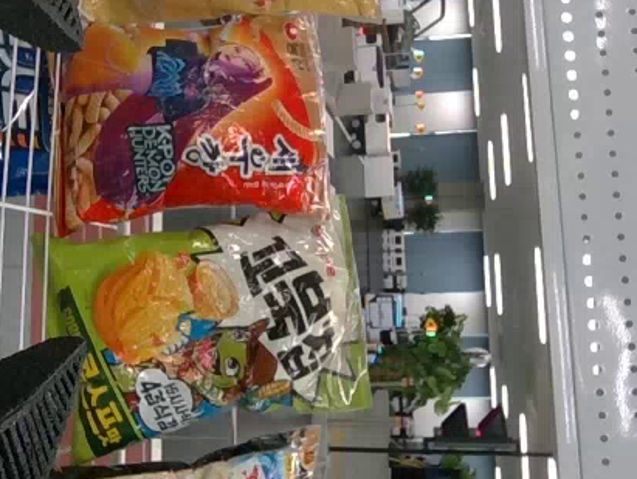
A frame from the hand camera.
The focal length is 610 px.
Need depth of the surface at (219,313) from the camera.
449 mm.
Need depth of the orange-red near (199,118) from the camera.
426 mm.
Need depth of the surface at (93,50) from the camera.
421 mm.
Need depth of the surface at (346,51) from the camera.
6339 mm.
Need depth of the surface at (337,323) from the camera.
485 mm.
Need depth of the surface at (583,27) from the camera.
471 mm.
